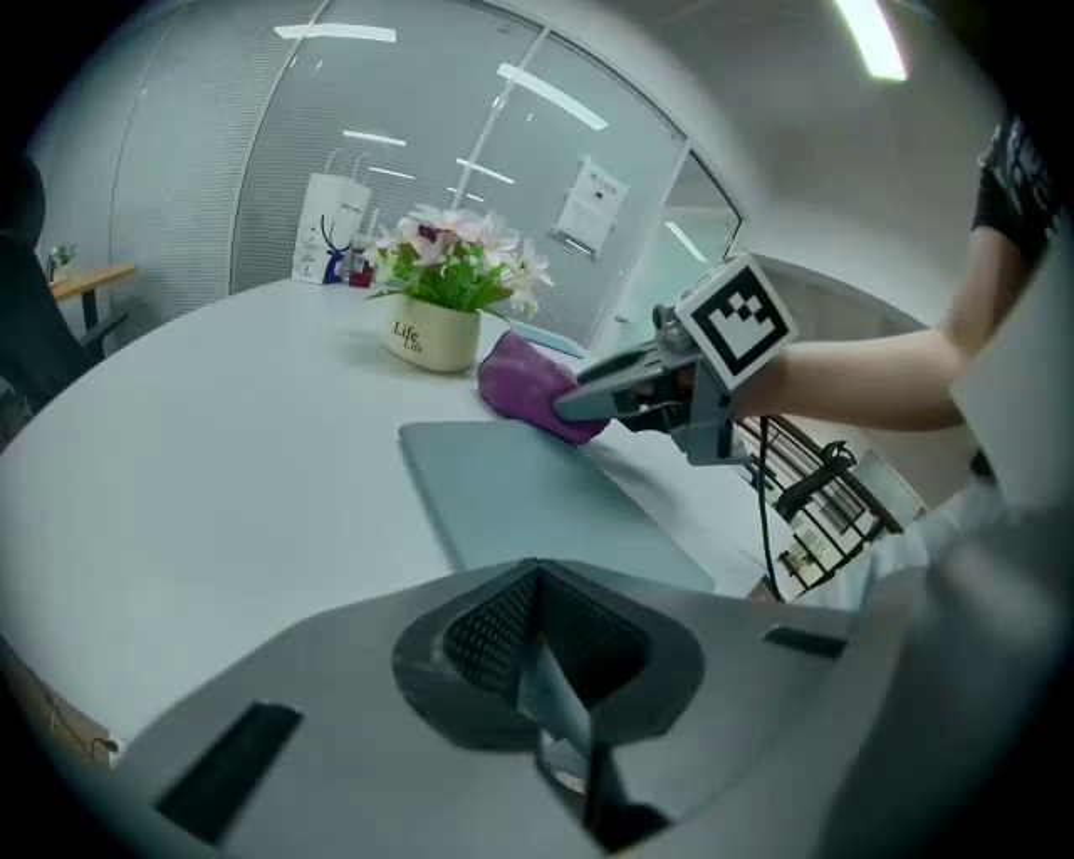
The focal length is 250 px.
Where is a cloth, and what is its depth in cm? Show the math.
Pixel: (531, 385)
Edges: (484, 357), (596, 435)
Size in pixels = √((596 - 484)² + (435 - 357)²) = 136 px
Actual size ≈ 13.6 cm
Depth = focal length · actual size / size in pixels = 250 · 13.6 / 136 = 25.0 cm
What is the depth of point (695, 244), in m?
1.548
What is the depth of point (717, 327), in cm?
13.4
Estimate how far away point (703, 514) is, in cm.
25.7
